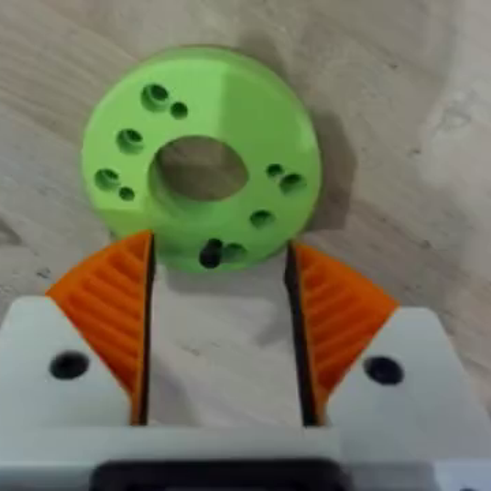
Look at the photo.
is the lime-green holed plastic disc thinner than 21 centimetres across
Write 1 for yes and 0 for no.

1

